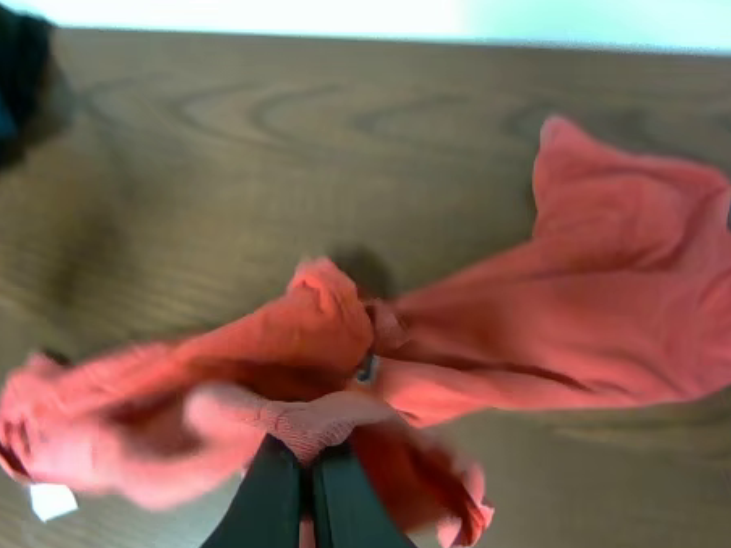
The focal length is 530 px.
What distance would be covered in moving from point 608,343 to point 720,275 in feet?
0.31

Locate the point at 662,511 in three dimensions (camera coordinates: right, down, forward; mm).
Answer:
(194, 157, 373)

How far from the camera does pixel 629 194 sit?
425mm

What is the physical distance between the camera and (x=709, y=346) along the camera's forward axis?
1.295 feet

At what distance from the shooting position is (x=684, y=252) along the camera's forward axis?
0.41 meters

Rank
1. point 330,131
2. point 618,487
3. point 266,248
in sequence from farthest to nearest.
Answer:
point 330,131, point 266,248, point 618,487

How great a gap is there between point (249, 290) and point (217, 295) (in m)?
0.03

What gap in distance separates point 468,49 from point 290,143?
19.6cm

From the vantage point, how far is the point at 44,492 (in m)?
0.40

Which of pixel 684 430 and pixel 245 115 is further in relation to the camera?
pixel 245 115

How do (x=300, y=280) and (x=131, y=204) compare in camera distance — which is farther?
(x=131, y=204)

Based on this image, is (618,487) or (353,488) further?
(618,487)

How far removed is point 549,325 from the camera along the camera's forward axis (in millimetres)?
394

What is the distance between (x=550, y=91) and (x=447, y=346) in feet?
0.86

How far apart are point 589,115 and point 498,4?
12.7 centimetres

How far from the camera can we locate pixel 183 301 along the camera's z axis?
0.45 m

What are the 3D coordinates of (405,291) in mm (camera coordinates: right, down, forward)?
(31, 14, 438)

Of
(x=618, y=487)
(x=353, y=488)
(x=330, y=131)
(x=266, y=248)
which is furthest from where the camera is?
(x=330, y=131)

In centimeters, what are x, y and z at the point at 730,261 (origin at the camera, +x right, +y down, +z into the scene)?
(25.9, -1.0, 40.8)

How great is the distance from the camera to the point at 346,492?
0.219 ft

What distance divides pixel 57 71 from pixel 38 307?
288 mm

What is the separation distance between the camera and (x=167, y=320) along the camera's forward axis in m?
0.44

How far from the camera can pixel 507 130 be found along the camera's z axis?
0.48 metres
